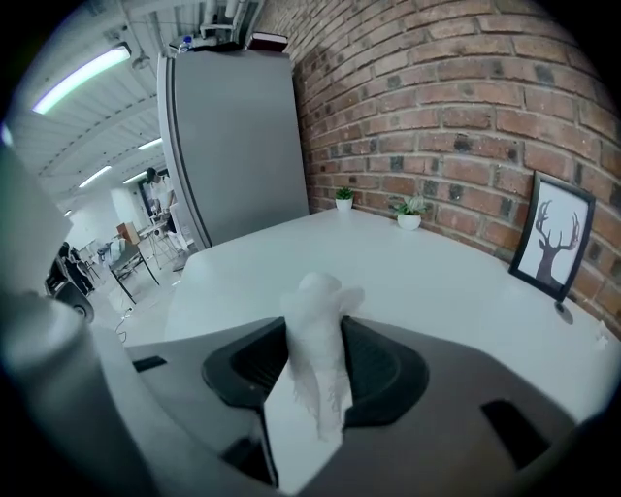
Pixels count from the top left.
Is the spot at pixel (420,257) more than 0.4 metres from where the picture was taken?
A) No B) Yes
A) No
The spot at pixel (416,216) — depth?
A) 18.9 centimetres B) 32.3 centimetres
B) 32.3 centimetres
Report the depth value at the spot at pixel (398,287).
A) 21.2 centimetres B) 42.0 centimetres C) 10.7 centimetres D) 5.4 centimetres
A) 21.2 centimetres
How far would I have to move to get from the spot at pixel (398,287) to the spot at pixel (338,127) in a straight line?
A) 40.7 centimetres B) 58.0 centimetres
B) 58.0 centimetres
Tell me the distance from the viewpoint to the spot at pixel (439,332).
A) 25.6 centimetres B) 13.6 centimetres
B) 13.6 centimetres
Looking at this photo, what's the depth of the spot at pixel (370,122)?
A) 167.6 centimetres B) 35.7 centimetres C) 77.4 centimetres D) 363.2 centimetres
B) 35.7 centimetres
